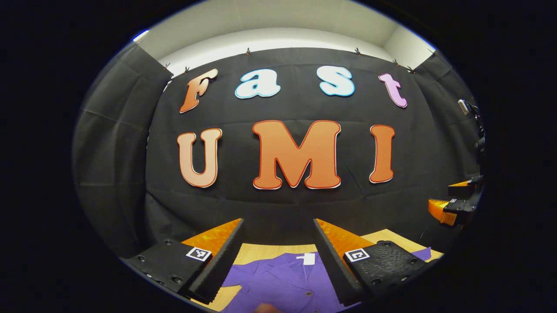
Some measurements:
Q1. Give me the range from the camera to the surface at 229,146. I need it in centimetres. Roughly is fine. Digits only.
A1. 61

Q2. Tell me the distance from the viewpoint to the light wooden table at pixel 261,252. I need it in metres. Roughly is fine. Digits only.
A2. 0.58

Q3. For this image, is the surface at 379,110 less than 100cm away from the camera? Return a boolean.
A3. true

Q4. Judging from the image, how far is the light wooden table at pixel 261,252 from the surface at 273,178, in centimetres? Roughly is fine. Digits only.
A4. 47

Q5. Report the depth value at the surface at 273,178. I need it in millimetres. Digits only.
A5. 583

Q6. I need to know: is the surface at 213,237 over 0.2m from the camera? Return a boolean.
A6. false

